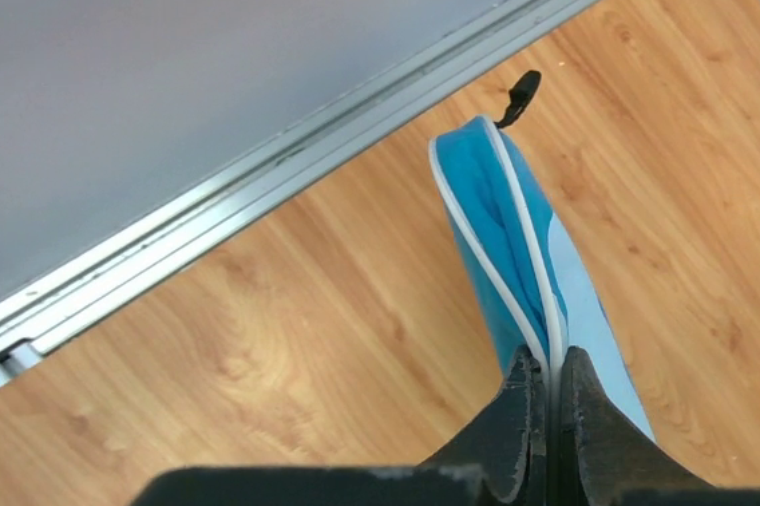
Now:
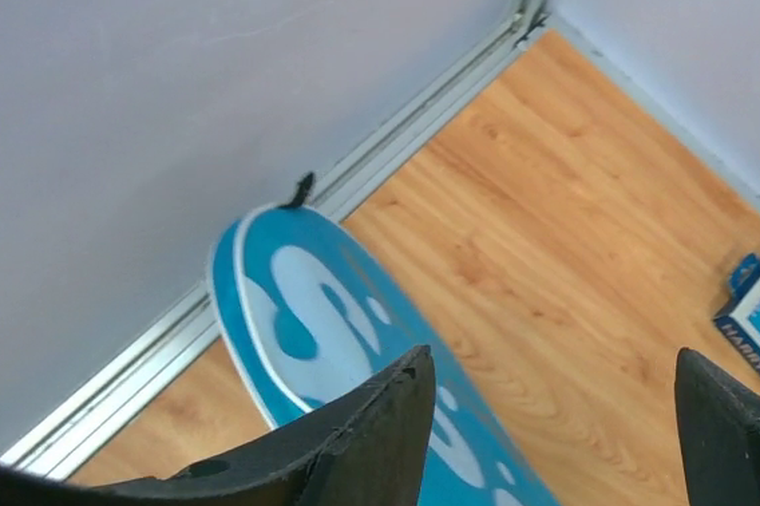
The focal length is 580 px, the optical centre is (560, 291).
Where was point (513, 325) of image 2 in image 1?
[605, 257]
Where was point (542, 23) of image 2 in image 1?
out of view
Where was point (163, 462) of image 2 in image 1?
[211, 320]
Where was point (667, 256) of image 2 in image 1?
out of view
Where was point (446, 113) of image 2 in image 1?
[578, 1]
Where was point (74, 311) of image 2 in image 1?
[143, 128]
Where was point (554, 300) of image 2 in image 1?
[654, 239]
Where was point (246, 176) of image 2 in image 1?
[354, 17]
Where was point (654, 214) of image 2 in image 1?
out of view
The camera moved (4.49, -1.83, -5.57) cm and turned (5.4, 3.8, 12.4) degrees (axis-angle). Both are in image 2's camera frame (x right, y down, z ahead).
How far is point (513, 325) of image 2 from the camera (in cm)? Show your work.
Match in image 1: (605, 257)
Lens distortion: small
Without the rotation = (605, 257) rotated by (-5.4, -3.8, -12.4) degrees = (564, 307)
Disparity in x = 564 − 513 = 51 px
Pixels from centre = 564 − 560 = 4 px
Depth = (focal length × move right − pixels from centre × move ahead) ÷ disparity = (580 × 4.49 − 4 × (-5.57)) ÷ 51 = (2604.2 − (-22.28)) ÷ 51 = 2626.48 ÷ 51 = 51.5 cm
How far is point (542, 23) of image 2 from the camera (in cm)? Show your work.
Match in image 1: out of view, so can't triangulate
Depth by eye ≈ 63.4 cm
